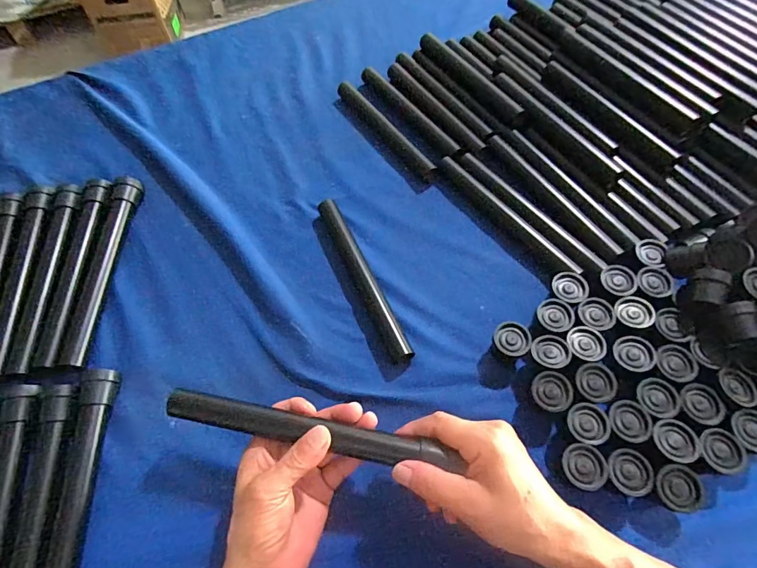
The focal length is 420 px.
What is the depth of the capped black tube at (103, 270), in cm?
48.2
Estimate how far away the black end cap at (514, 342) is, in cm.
42.2
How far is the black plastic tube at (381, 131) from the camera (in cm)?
58.6
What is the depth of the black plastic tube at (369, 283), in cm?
47.4
